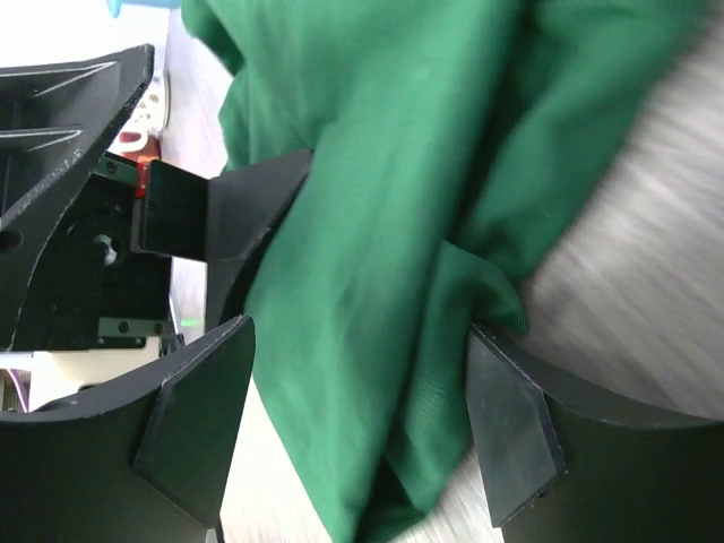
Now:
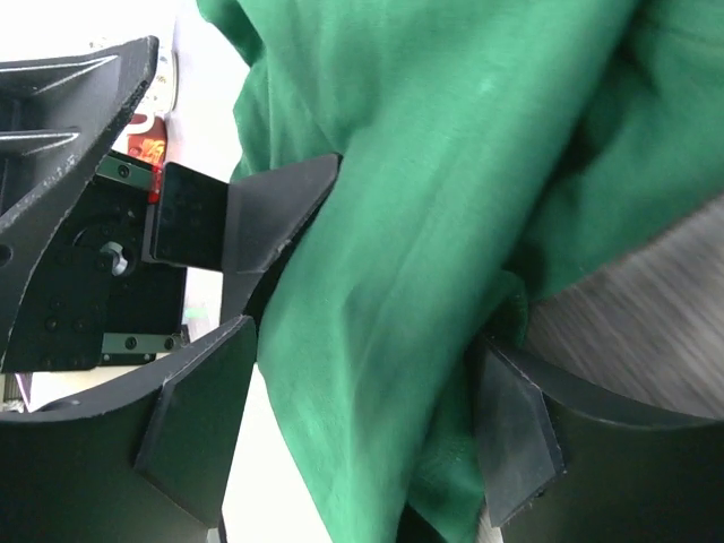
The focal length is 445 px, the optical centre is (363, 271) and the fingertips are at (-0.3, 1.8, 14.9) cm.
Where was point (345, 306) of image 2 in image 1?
[321, 288]
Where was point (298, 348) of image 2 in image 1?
[278, 326]
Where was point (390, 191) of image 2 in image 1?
[353, 179]
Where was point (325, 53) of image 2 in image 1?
[293, 57]
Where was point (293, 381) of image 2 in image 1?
[274, 355]
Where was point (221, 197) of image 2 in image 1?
[202, 191]
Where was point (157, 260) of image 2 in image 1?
[145, 250]
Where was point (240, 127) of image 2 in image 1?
[224, 130]
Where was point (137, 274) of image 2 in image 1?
[126, 264]
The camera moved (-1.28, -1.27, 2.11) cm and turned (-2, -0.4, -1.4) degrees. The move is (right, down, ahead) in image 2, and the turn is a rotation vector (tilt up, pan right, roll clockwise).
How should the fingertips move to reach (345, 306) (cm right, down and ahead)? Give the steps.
In image 1: (321, 288)
Lens distortion: small
With the camera's turn undone = (321, 288) rotated by (2, 0.4, 1.4) degrees = (324, 271)
Parallax in y = 271 - 306 = -35 px
Pixels from centre = 271 - 271 = 0 px
Depth = (focal length * move down - pixels from centre * move ahead) / parallax = (445 * (-1.27) - 0 * 2.11) / (-35) = (-565.15 - 0) / (-35) = -565.15 / (-35) = 16.1 cm
Right of the camera = (x - centre x) * depth / focal length = (345 - 363) * 16.1 / 445 = -0.7 cm
Down from the camera = (y - centre y) * depth / focal length = (306 - 271) * 16.1 / 445 = 1.3 cm
From the fingertips = (right, down, depth) - fingertips = (-0.7, 1.3, 16.1) - (-0.3, 1.8, 14.9) = (-0.4, -0.5, 1.2) cm
Is that point where the fingertips would close? maybe
